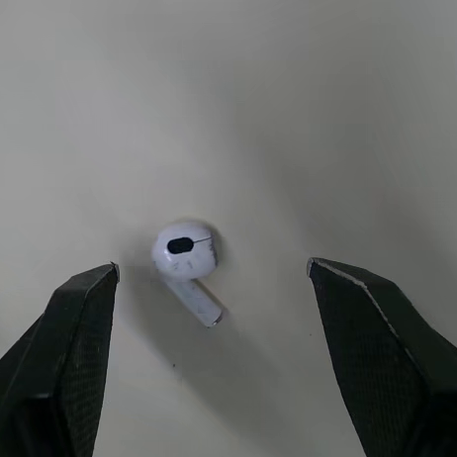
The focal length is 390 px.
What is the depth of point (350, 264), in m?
0.105
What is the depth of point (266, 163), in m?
0.101
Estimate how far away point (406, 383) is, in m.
0.062
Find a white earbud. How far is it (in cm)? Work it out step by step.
Position in the image: (183, 253)
Edge pixels: (179, 224), (193, 313)
Size in the image = √((193 − 179)² + (313 − 224)²) = 90 px
Real size ≈ 2.6 cm
Depth = focal length × real size ÷ size in the image = 390 × 2.6 ÷ 90 = 11.3 cm
